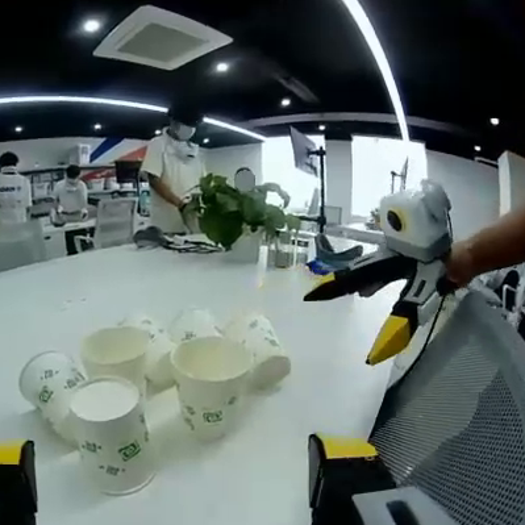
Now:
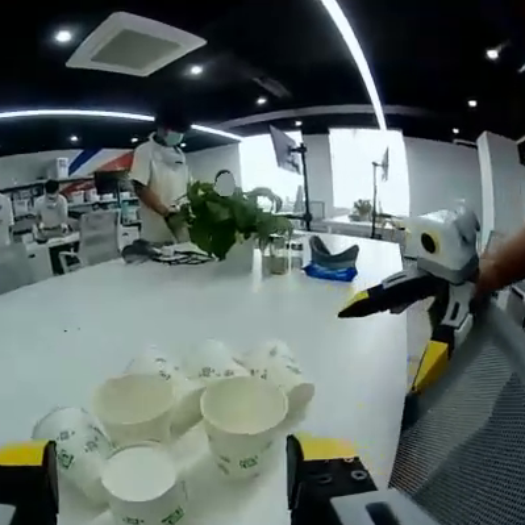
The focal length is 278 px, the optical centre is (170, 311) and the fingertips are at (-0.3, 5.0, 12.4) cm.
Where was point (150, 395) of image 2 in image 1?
[128, 340]
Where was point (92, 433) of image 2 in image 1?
[74, 374]
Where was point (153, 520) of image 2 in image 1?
[109, 448]
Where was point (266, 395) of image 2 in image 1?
[232, 351]
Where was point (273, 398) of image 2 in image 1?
[238, 354]
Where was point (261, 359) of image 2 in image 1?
[241, 330]
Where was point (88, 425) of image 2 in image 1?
[72, 369]
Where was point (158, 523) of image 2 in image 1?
[114, 452]
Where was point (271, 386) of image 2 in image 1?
[243, 349]
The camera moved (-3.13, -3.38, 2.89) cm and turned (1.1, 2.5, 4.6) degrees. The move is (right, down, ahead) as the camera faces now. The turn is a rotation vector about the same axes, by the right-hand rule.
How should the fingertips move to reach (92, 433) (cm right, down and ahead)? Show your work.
Match in image 1: (74, 374)
Lens distortion: too large to triangulate
Depth ≈ 22.7 cm
Right of the camera ≈ -7.0 cm
Down from the camera ≈ 11.0 cm
From the fingertips = (right, down, depth) − fingertips = (-7.0, 11.0, 22.7) − (-0.3, 5.0, 12.4) = (-6.7, 6.0, 10.3) cm
Between the fingers? no
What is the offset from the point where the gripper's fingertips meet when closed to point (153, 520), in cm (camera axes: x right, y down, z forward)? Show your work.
Match in image 1: (109, 448)
Lens distortion: too large to triangulate
Depth ≈ 14.7 cm
Right of the camera ≈ -1.2 cm
Down from the camera ≈ 13.9 cm
From the fingertips = (right, down, depth) − fingertips = (-1.2, 13.9, 14.7) − (-0.3, 5.0, 12.4) = (-0.9, 8.9, 2.3) cm
Between the fingers? no
